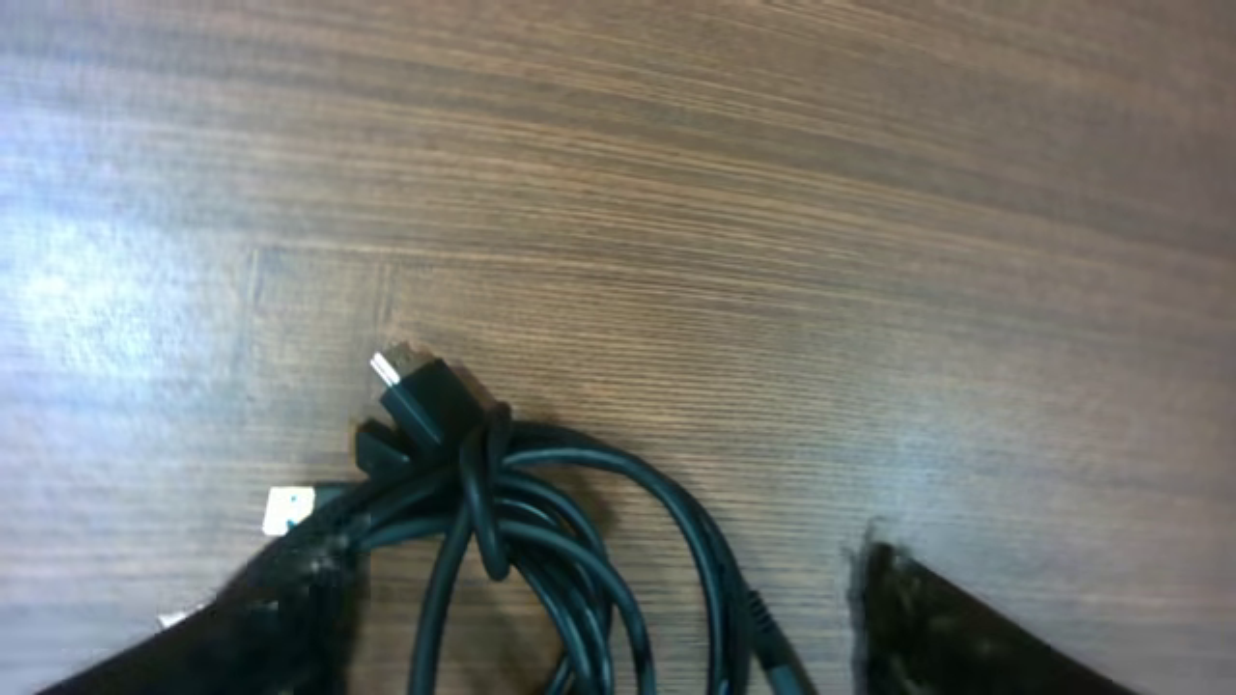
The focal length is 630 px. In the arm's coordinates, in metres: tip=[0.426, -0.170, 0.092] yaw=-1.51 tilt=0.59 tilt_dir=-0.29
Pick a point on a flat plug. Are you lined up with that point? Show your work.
Flat plug: at (416, 394)
Going straight down, the gripper lands at: (552, 499)
Offset right in the image ~ -0.036 m
Offset up in the image ~ 0.028 m
Image right, in the arm's axes = (cos(yaw), sin(yaw)) = (cos(-1.51), sin(-1.51)) = (0.061, -0.998)
Image up, in the arm's axes = (-sin(yaw), cos(yaw)) = (0.998, 0.061)
Move = offset right * image right + offset up * image up = -0.036 * (0.061, -0.998) + 0.028 * (0.998, 0.061) = (0.026, 0.038) m
Target = tip + move = (0.426, -0.170) + (0.026, 0.038) = (0.452, -0.132) m
Distance to move = sqrt(0.026**2 + 0.038**2) = 0.046 m
Lined up (within 0.02 m)? 0.046 >= 0.02, so no
